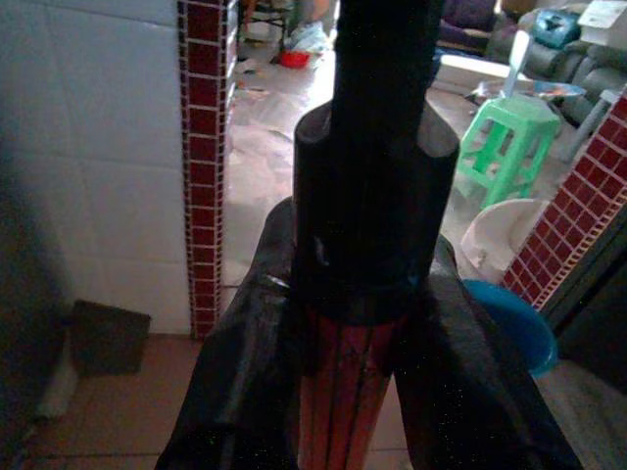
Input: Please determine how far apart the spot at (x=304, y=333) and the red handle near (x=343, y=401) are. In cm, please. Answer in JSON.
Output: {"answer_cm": 2.5}
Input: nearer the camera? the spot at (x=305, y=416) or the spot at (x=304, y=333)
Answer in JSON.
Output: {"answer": "spot at (x=304, y=333)"}
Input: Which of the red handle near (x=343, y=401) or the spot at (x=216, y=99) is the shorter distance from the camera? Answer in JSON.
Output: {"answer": "red handle near (x=343, y=401)"}
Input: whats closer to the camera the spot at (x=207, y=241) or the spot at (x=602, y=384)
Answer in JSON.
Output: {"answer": "spot at (x=207, y=241)"}
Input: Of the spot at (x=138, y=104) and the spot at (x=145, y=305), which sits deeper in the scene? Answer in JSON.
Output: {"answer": "spot at (x=145, y=305)"}
